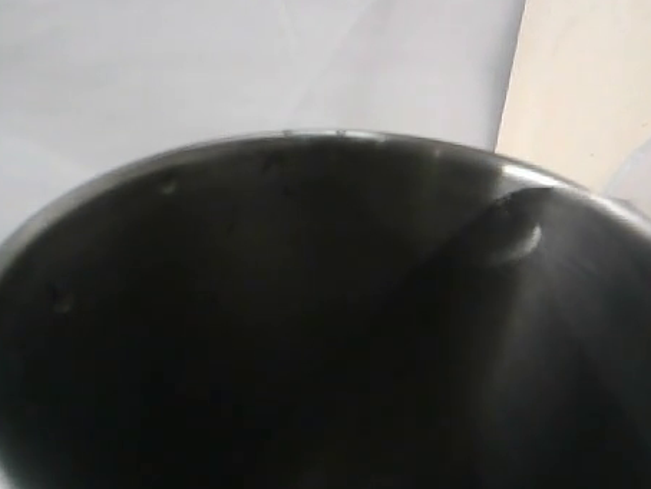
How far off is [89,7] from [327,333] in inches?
14.67

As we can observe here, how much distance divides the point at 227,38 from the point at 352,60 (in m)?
0.097

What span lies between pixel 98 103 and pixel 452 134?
26.9 cm

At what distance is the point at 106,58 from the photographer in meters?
0.437

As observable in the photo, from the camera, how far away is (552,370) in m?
0.116

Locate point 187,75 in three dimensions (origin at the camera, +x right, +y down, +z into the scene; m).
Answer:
(-0.089, -0.109, 0.458)

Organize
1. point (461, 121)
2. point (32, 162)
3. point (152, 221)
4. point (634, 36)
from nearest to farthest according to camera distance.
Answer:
1. point (152, 221)
2. point (32, 162)
3. point (634, 36)
4. point (461, 121)

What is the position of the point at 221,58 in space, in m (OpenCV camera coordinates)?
(-0.069, -0.125, 0.473)

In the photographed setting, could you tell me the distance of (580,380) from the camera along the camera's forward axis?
4.34 inches

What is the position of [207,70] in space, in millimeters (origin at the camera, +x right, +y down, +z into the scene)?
(-78, -114, 466)

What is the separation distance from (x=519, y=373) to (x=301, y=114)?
0.391m

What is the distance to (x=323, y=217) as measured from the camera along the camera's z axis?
127 mm

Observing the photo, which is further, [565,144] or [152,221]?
[565,144]

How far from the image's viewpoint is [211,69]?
468 mm

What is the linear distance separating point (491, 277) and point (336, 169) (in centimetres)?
3.3

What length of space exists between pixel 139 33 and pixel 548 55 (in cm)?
30.9

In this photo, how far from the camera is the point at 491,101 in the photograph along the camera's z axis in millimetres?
587

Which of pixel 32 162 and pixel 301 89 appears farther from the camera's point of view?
pixel 301 89

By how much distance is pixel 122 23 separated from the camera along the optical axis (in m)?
0.446

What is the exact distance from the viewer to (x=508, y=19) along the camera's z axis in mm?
621

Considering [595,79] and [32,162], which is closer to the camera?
[32,162]

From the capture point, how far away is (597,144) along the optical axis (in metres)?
0.451

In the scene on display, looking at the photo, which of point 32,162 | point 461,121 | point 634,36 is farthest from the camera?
point 461,121
